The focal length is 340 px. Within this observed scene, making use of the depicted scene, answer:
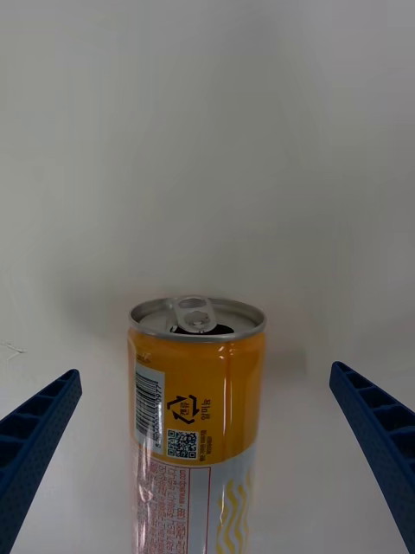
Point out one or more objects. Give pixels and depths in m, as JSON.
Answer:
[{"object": "slim metal drink can", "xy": [197, 415], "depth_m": 0.111}]

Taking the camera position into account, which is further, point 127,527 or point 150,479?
point 127,527

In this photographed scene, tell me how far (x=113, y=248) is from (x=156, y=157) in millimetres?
46

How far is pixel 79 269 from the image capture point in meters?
0.17

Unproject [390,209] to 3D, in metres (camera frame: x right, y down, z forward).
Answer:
(0.074, -0.028, 0.134)

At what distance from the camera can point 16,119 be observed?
16.1 centimetres

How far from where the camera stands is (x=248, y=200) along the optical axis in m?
0.14

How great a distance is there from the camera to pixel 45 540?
0.670ft

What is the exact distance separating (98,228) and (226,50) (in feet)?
0.31

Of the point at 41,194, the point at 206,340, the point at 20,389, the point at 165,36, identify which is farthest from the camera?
the point at 20,389

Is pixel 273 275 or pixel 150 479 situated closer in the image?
pixel 150 479

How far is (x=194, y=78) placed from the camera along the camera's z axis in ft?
0.46

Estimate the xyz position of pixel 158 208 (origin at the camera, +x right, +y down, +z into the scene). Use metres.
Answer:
(-0.020, -0.032, 0.154)

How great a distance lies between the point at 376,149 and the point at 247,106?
0.05 meters

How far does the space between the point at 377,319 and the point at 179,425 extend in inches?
3.64

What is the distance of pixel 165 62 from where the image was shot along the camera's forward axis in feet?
0.47

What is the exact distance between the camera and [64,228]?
0.542 ft

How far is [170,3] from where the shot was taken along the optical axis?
5.42 inches
